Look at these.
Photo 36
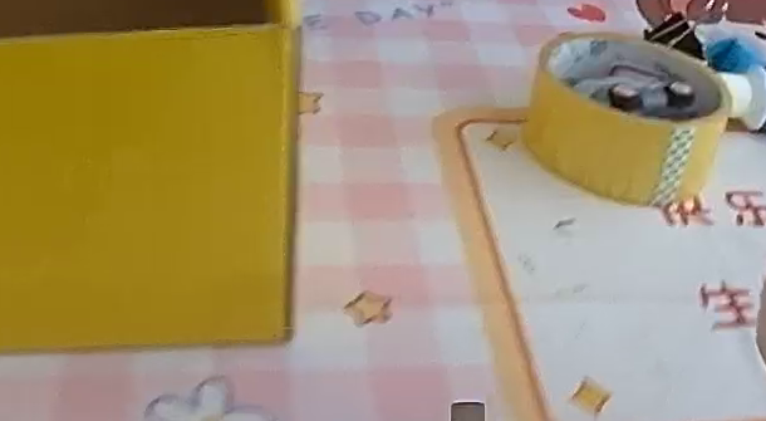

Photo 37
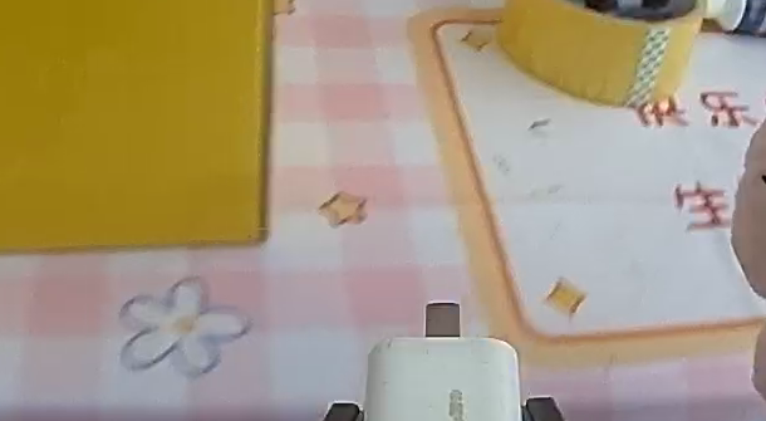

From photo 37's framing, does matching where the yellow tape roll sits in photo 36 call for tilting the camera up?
yes

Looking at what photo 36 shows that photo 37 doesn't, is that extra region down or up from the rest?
up

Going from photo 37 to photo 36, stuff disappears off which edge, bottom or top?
bottom

